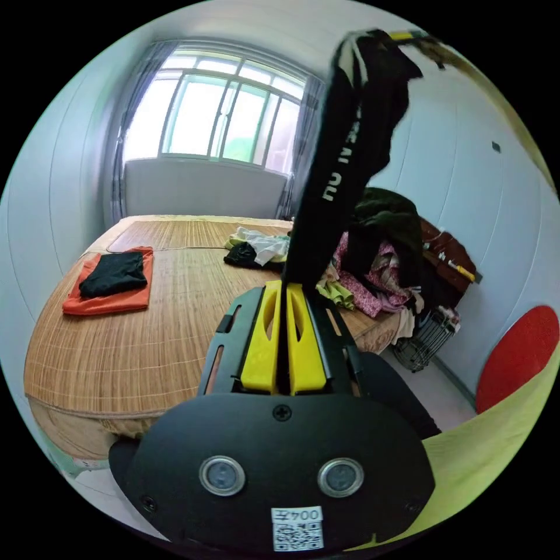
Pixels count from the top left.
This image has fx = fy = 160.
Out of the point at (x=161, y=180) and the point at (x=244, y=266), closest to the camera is the point at (x=244, y=266).
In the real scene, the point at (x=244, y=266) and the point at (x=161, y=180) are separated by 202 cm, point to point.
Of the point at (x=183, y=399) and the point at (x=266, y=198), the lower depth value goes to the point at (x=183, y=399).
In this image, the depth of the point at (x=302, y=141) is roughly 208 cm.
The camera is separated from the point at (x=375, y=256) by 72 cm.
